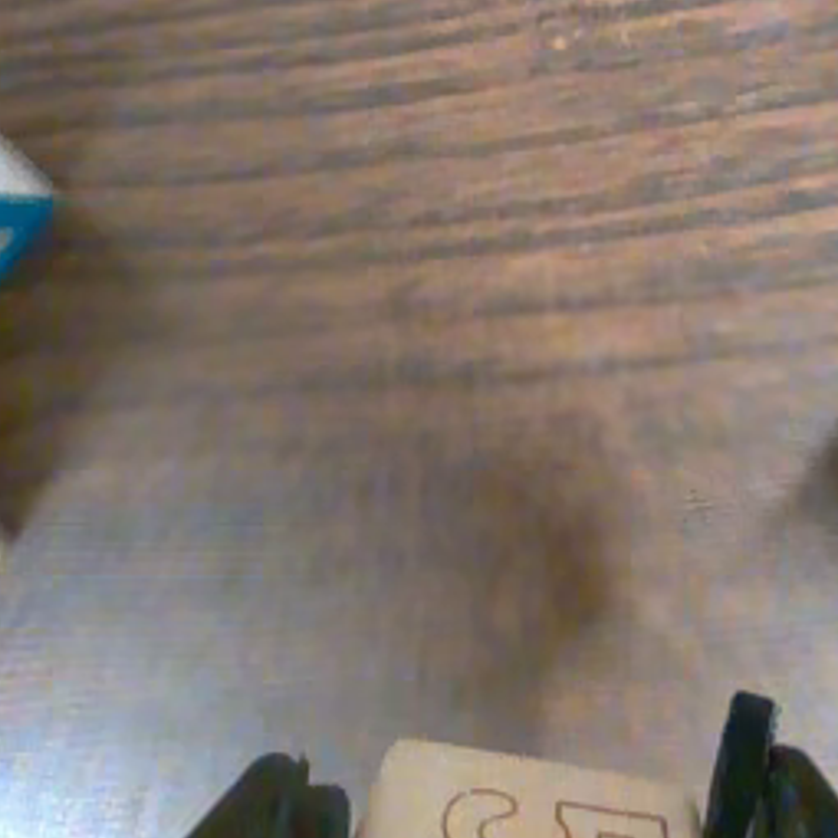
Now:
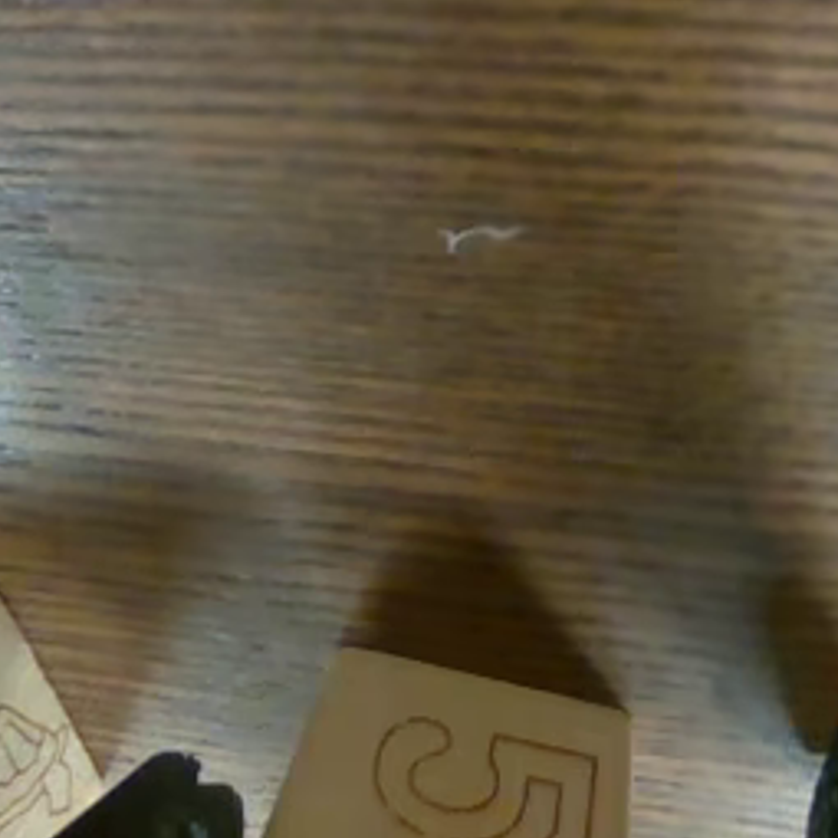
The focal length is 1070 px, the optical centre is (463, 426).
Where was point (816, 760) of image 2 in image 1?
on the gripper
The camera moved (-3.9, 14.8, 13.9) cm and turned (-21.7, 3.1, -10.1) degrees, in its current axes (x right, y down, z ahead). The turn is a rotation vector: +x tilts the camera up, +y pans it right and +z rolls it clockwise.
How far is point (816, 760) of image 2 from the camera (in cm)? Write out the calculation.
Same point in image 1: it moves with the camera, so can't triangulate
Depth by eye ≈ 10.3 cm
